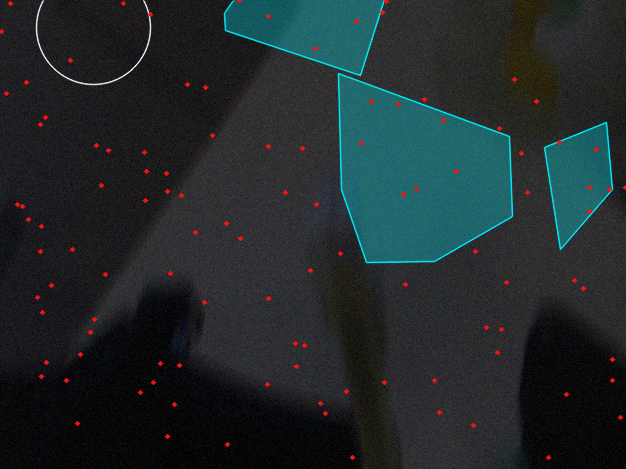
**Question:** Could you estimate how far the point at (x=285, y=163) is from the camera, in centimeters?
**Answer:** 74.7 cm or so.

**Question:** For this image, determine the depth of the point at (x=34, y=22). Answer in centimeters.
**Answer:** Roughly 110.8 cm.

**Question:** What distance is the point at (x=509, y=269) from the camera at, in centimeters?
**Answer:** That's 50.5 cm.

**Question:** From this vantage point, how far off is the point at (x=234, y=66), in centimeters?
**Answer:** Roughly 136.1 cm.

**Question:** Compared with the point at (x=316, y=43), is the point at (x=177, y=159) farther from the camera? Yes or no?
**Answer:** yes

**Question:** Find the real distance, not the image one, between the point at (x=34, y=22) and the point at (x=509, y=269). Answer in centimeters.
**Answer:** Around 89.7 cm, point to point.

